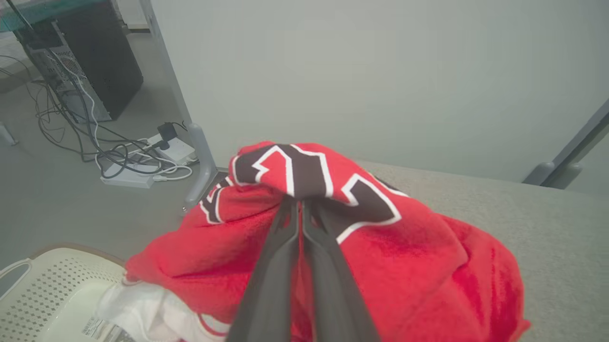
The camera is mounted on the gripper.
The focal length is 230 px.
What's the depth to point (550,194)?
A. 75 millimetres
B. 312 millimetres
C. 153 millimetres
B. 312 millimetres
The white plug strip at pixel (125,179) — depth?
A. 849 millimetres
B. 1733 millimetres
A. 849 millimetres
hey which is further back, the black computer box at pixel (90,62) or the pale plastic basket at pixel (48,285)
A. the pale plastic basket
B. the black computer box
B. the black computer box
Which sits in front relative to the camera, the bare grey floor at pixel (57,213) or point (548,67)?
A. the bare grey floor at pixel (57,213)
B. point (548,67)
B. point (548,67)
